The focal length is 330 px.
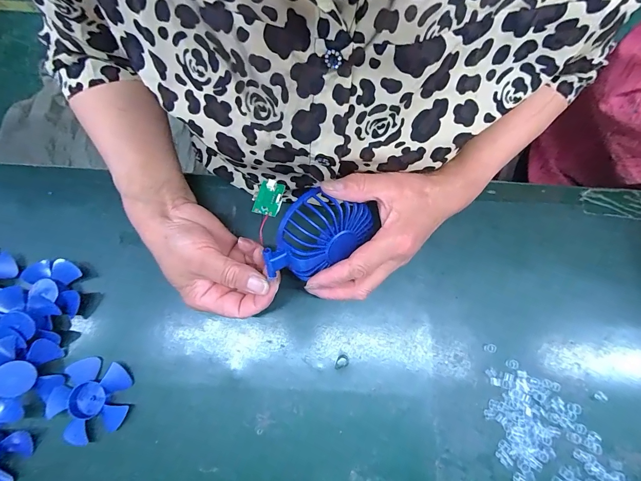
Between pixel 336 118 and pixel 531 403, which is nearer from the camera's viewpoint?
pixel 336 118

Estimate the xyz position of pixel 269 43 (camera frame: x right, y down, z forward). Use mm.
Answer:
(-31, -120, 199)

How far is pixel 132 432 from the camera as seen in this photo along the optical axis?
11.92 inches

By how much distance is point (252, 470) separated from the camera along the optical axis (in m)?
0.30

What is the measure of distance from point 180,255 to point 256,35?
17.2cm

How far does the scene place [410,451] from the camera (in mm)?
307

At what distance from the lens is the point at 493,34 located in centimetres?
19.9

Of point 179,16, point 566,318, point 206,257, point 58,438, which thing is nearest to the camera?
point 179,16

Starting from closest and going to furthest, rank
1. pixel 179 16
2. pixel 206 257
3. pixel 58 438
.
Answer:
1. pixel 179 16
2. pixel 206 257
3. pixel 58 438

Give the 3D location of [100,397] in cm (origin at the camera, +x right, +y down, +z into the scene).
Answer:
(-20.8, 14.8, 30.8)

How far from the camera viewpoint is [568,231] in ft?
1.23

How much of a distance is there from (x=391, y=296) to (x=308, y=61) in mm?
233

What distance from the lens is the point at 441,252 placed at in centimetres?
35.8

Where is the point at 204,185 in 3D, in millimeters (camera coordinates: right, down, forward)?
(-129, -61, 363)

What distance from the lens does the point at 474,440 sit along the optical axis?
309 mm

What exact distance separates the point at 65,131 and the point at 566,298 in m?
1.23

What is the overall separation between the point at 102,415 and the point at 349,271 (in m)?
0.27

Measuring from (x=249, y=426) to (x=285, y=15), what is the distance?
1.092 ft

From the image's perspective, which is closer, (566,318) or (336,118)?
(336,118)

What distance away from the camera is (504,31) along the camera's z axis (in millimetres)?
198

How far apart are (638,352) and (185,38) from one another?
1.620 ft

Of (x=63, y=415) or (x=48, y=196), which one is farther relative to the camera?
(x=48, y=196)

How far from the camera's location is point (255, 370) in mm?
322
